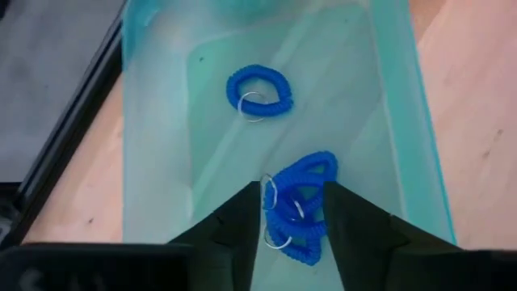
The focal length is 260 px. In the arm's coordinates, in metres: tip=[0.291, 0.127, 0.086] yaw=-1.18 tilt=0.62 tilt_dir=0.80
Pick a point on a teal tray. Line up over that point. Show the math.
Teal tray: pixel (154, 162)
Where the gripper would land: (308, 198)
Error right in the picture: about -0.118 m
Error up in the picture: about 0.028 m
Picture right, in the arm's axes = (cos(yaw), sin(yaw)) = (cos(-1.18), sin(-1.18)) = (0.381, -0.925)
Picture up, in the arm's axes = (-sin(yaw), cos(yaw)) = (0.925, 0.381)
Move = error right * picture right + error up * picture up = -0.118 * (0.381, -0.925) + 0.028 * (0.925, 0.381) = (-0.019, 0.120) m
Goal = tip + move = (0.291, 0.127) + (-0.019, 0.120) = (0.272, 0.247) m
Length of the move = sqrt((-0.019)^2 + 0.120^2) = 0.121 m
Already lined up (within 0.02 m)? 0.121 >= 0.02, so no
